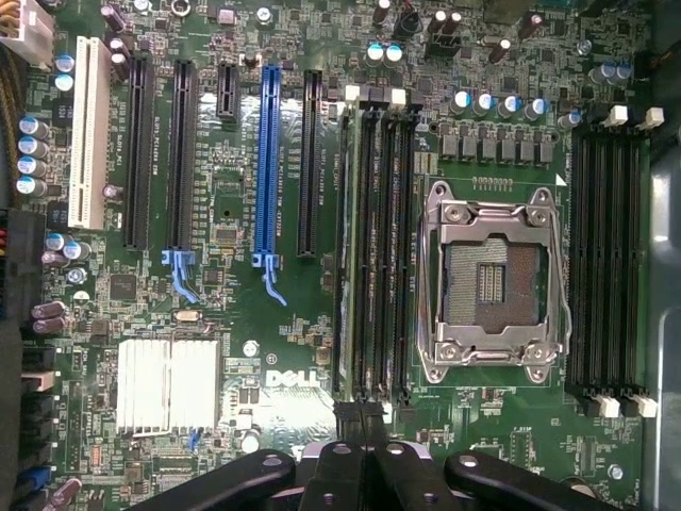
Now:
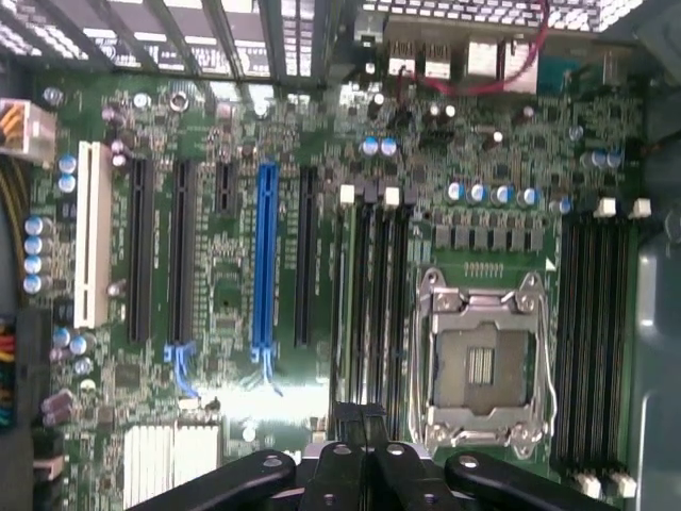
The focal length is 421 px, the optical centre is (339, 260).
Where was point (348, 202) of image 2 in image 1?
[353, 101]
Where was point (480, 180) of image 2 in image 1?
[487, 91]
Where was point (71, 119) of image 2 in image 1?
[70, 22]
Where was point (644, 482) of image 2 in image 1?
[664, 403]
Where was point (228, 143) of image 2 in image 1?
[230, 50]
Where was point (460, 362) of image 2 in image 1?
[470, 278]
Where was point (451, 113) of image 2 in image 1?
[458, 18]
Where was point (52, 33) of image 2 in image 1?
out of view
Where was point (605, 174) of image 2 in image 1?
[615, 89]
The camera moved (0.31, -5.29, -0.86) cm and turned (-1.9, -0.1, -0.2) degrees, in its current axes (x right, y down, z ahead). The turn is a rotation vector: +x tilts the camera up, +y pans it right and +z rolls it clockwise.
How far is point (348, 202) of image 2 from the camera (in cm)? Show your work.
Same point in image 1: (353, 101)
Lens distortion: small
Without the rotation = (353, 101) rotated by (1.9, 0.1, 0.2) degrees = (355, 85)
Disparity in y = 85 - 202 = -117 px
Pixels from centre = 85 - 260 = -175 px
Depth = (focal length * move down - pixels from centre * move ahead) / disparity = (421 * (-5.29) - (-175) * (-0.86)) / (-117) = (-2227.09 - 150.5) / (-117) = -2377.59 / (-117) = 20.3 cm
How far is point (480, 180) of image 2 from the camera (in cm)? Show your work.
Same point in image 1: (487, 91)
Lens distortion: small
Without the rotation = (487, 91) rotated by (1.9, 0.1, 0.2) degrees = (491, 75)
Disparity in y = 75 - 180 = -105 px
Pixels from centre = 75 - 260 = -185 px
Depth = (focal length * move down - pixels from centre * move ahead) / disparity = (421 * (-5.29) - (-185) * (-0.86)) / (-105) = (-2227.09 - 159.1) / (-105) = -2386.19 / (-105) = 22.7 cm
